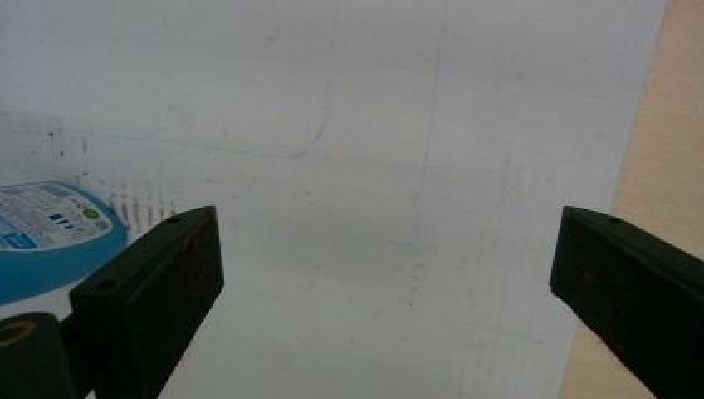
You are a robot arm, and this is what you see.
**How far is the white sheet at pixel (374, 165) from me, looking through this camera (centimetres)?**
25.5

**Let me know the depth of the spot at (286, 100). (Unit: centimetres)**
25.8

**From the camera, how far is the spot at (596, 381) (centimetres)?**
25.8

**Range to the spot at (201, 333) (centimetres)?**
30.8

